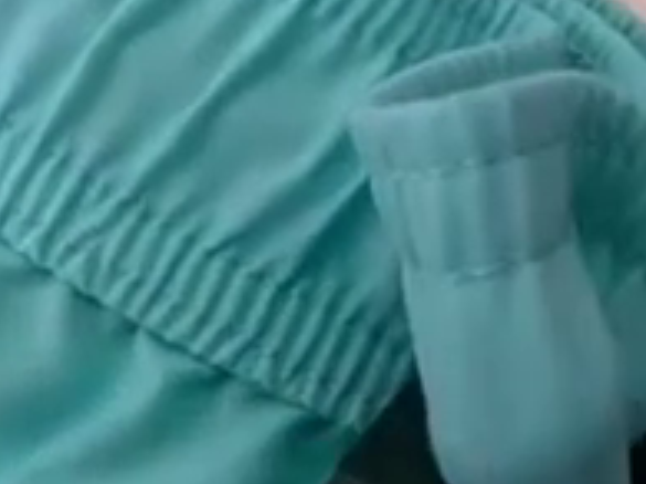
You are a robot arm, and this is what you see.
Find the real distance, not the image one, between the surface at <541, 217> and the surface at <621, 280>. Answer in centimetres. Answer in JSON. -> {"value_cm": 1.7}
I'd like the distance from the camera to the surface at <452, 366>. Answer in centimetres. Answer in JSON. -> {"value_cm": 6.9}
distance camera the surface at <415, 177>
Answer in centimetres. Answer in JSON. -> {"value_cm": 6.9}
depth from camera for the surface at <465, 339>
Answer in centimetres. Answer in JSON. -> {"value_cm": 6.9}
